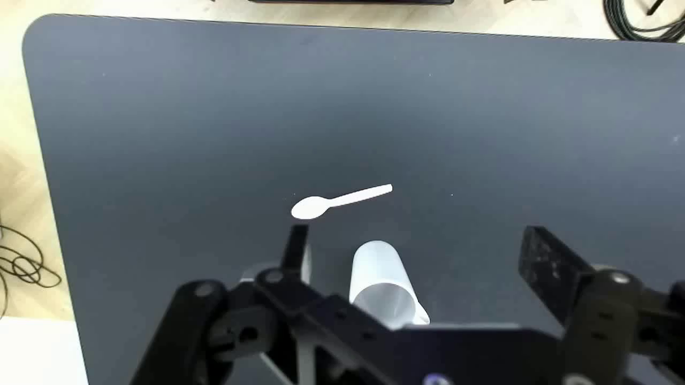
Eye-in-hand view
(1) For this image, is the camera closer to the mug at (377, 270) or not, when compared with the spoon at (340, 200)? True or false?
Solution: True.
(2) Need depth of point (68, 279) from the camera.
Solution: ~61.8 centimeters.
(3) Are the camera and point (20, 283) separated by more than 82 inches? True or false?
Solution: False.
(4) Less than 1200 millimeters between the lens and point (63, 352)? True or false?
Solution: False.
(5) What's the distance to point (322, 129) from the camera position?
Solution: ~53.4 centimeters.
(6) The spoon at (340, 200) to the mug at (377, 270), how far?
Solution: ~12.4 centimeters.
